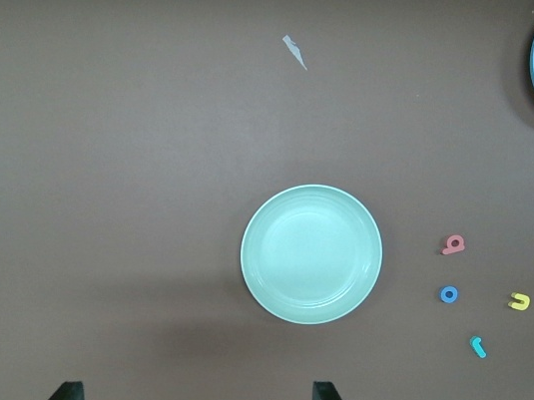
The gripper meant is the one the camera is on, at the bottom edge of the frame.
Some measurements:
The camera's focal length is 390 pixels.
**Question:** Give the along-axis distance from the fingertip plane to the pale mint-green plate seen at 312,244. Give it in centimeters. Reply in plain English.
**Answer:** Along where the gripper points, the separation between its tips and the pale mint-green plate seen at 312,244 is 39.7 cm.

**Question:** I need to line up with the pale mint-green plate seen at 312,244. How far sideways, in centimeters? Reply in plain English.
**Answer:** With respect to the gripper tips, the lateral displacement of the pale mint-green plate seen at 312,244 is 13.8 cm right.

